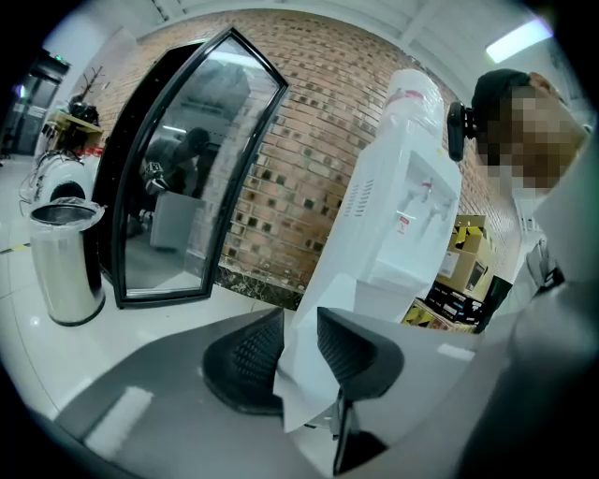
Compute the depth of the spot at pixel (182, 219) in camera coordinates. -> 409 mm.
Compare the depth of the spot at pixel (205, 265) and the spot at pixel (369, 191); which is closer to the camera? -> The spot at pixel (369, 191).
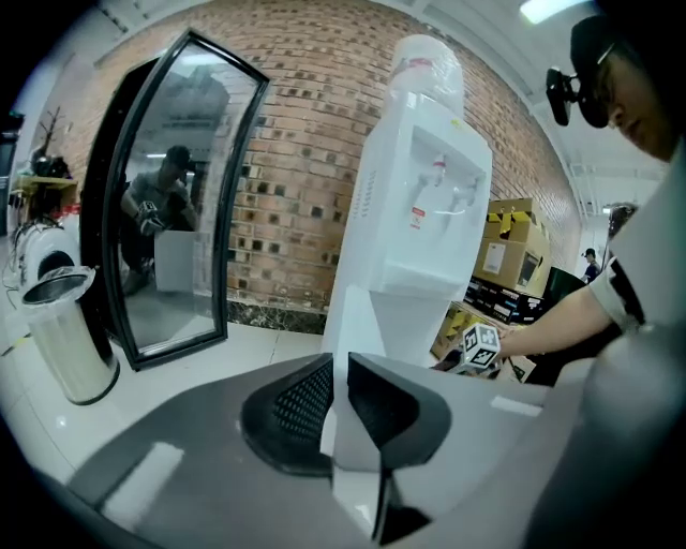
Compute the depth of the spot at pixel (295, 183) in camera coordinates. -> 599 mm.
Compare the depth of the spot at pixel (362, 231) and the spot at pixel (199, 300); which is closer to the camera? -> The spot at pixel (362, 231).
